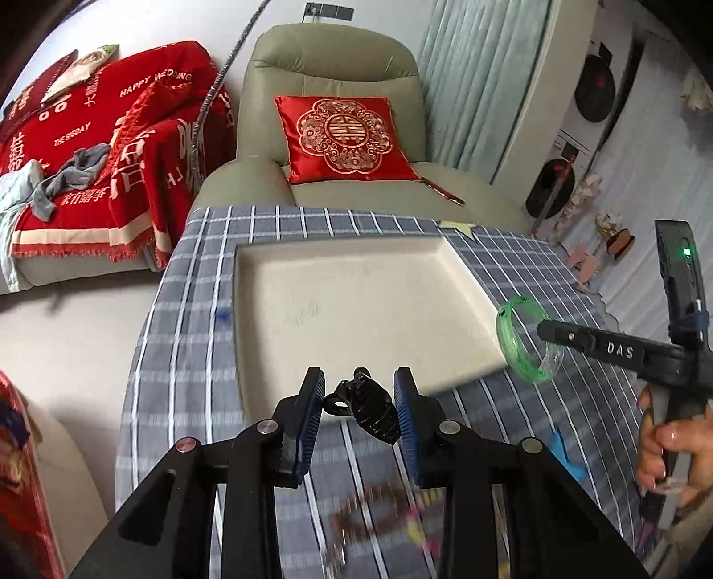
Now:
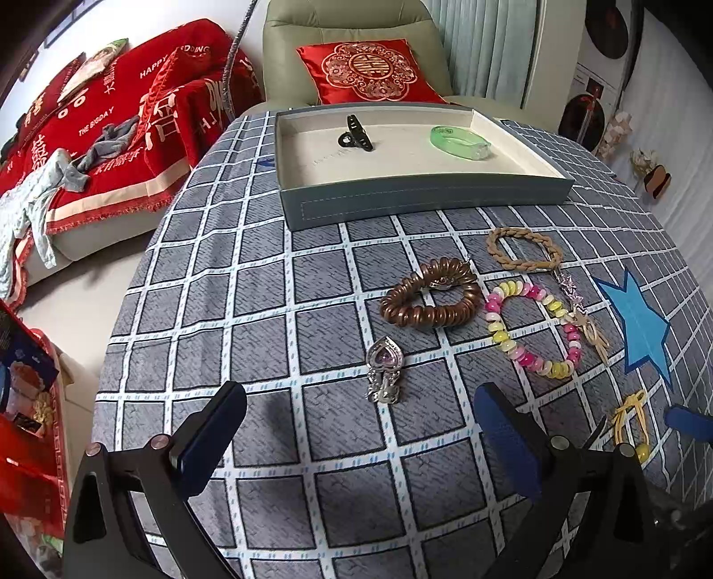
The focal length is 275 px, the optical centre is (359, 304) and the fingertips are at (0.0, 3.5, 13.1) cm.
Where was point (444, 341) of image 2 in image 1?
[374, 542]
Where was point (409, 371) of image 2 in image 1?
[348, 563]
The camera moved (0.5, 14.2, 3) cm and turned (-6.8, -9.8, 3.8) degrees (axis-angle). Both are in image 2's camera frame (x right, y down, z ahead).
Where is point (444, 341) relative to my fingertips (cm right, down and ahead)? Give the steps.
Match in image 1: (374, 542)
Lens distortion: too large to triangulate
Depth by eye ~ 14.0 cm
Right of the camera ~ 4.5 cm
Down from the camera ~ 2.0 cm
Offset = (right, down, depth) - fingertips = (4.5, 2.0, 14.0) - (0.0, 3.5, 13.1) = (4.5, -1.5, 0.9) cm
Would the fingertips close on that exact spot? maybe
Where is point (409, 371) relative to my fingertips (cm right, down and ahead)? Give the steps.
Match in image 1: (348, 563)
Lens distortion: too large to triangulate
Depth by eye ~ 13.1 cm
Right of the camera = (x - centre x) * depth / focal length = (409 - 359) * 13.1 / 275 = 2.4 cm
Down from the camera = (y - centre y) * depth / focal length = (371 - 304) * 13.1 / 275 = 3.2 cm
Offset = (right, down, depth) - fingertips = (2.4, 3.2, 13.1) - (0.0, 3.5, 13.1) = (2.4, -0.3, 0.0) cm
Would the fingertips close on that exact spot? maybe
